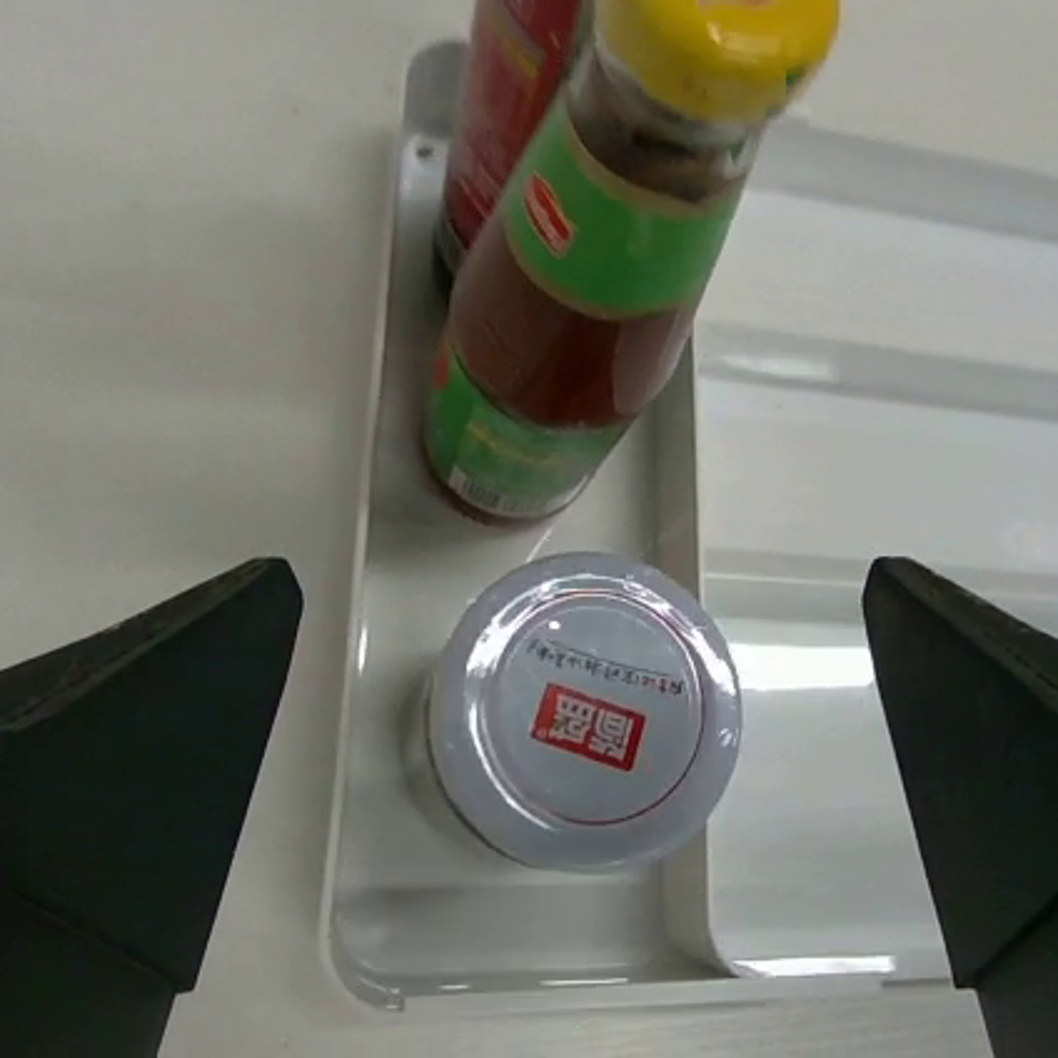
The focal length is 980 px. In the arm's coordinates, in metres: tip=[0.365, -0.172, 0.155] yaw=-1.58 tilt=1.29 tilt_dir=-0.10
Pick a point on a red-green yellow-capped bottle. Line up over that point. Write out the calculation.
Red-green yellow-capped bottle: pixel (600, 233)
Going straight down, the gripper lands at: (519, 642)
Gap right in the image: about 0.001 m
Gap up in the image: about 0.057 m
Image right, in the arm's axes = (cos(yaw), sin(yaw)) = (cos(-1.58), sin(-1.58)) = (-0.009, -1.000)
Image up, in the arm's axes = (-sin(yaw), cos(yaw)) = (1.000, -0.009)
Move = gap right * image right + gap up * image up = 0.001 * (-0.009, -1.000) + 0.057 * (1.000, -0.009) = (0.057, -0.002) m
Target = tip + move = (0.365, -0.172) + (0.057, -0.002) = (0.422, -0.174) m
Length of the move = sqrt(0.057^2 + (-0.002)^2) = 0.057 m
Already lined up (within 0.02 m)? 0.057 >= 0.02, so no
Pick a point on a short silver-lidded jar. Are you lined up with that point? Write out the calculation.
Short silver-lidded jar: pixel (585, 707)
Going straight down, the gripper lands at: (519, 642)
Gap right in the image: about 0.014 m
Gap up in the image: about -0.012 m
Image right, in the arm's axes = (cos(yaw), sin(yaw)) = (cos(-1.58), sin(-1.58)) = (-0.009, -1.000)
Image up, in the arm's axes = (-sin(yaw), cos(yaw)) = (1.000, -0.009)
Move = gap right * image right + gap up * image up = 0.014 * (-0.009, -1.000) + (-0.012) * (1.000, -0.009) = (-0.012, -0.014) m
Target = tip + move = (0.365, -0.172) + (-0.012, -0.014) = (0.353, -0.186) m
Length of the move = sqrt((-0.012)^2 + (-0.014)^2) = 0.018 m
Lined up (within 0.02 m)? 0.018 < 0.02, so yes
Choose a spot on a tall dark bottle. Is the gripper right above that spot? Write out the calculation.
Tall dark bottle: pixel (527, 38)
Going straight down, the gripper lands at: (519, 642)
Gap right in the image: about -0.010 m
Gap up in the image: about 0.114 m
Image right, in the arm's axes = (cos(yaw), sin(yaw)) = (cos(-1.58), sin(-1.58)) = (-0.009, -1.000)
Image up, in the arm's axes = (-sin(yaw), cos(yaw)) = (1.000, -0.009)
Move = gap right * image right + gap up * image up = -0.010 * (-0.009, -1.000) + 0.114 * (1.000, -0.009) = (0.114, 0.009) m
Target = tip + move = (0.365, -0.172) + (0.114, 0.009) = (0.479, -0.163) m
Length of the move = sqrt(0.114^2 + 0.009^2) = 0.114 m
Lined up (within 0.02 m)? 0.114 >= 0.02, so no
